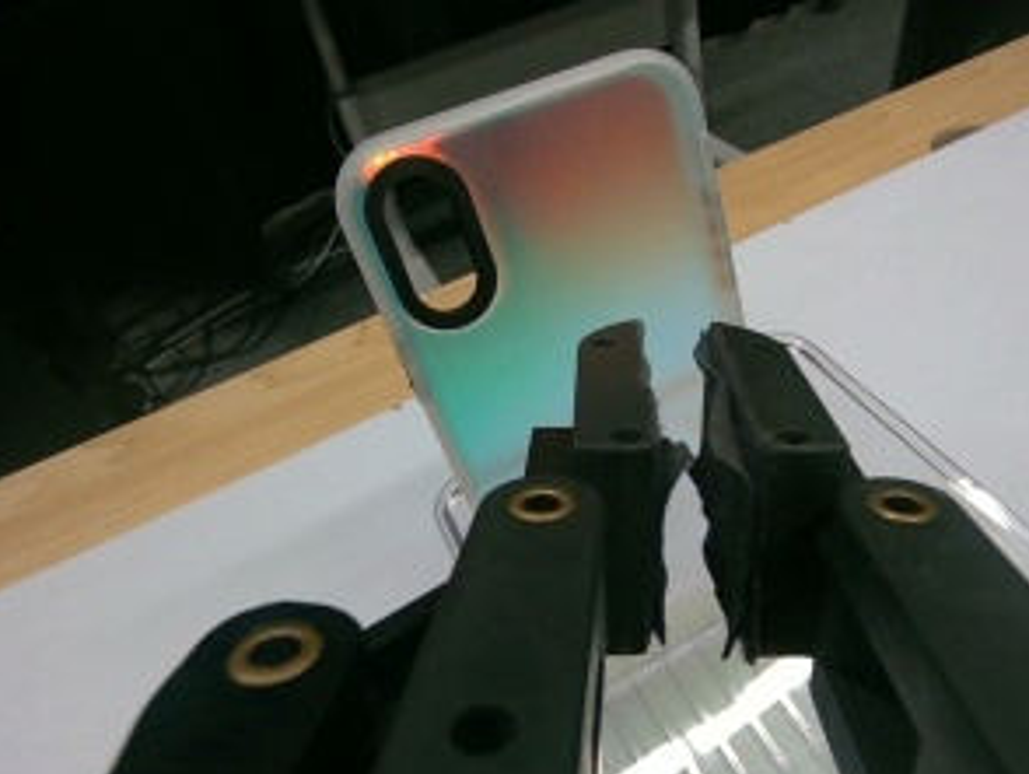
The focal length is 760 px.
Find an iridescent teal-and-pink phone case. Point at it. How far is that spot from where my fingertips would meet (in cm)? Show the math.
Where the fingertips would meet: at (690, 434), depth: about 11.2 cm
Iridescent teal-and-pink phone case: at (554, 264), depth: about 15.3 cm
Forward = object depth - fingertip depth = 15.3 - 11.2 = 4.1 cm
Right of the fingertips: about -2.3 cm
Down from the fingertips: about -3.3 cm
Straight-line distance = sqrt(forward^2 + right^2 + down^2) = sqrt(4.1^2 + (-2.3)^2 + (-3.3)^2) = 5.7 cm
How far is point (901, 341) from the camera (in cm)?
29.7
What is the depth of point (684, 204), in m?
0.160
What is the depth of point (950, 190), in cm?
36.7
